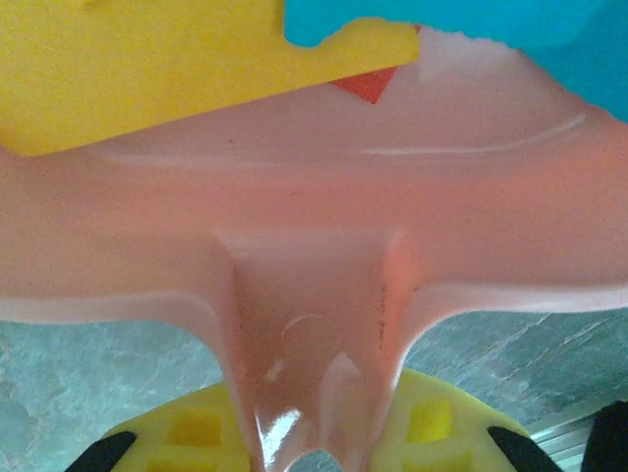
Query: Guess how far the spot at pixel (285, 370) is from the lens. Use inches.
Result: 3 in
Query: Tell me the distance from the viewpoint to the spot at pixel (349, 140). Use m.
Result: 0.07 m
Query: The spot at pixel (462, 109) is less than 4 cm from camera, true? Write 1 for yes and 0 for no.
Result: 0
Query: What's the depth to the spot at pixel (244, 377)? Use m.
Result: 0.07 m
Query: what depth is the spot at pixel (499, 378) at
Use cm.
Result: 16 cm
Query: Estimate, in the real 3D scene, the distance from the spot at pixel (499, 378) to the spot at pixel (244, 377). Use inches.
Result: 5 in
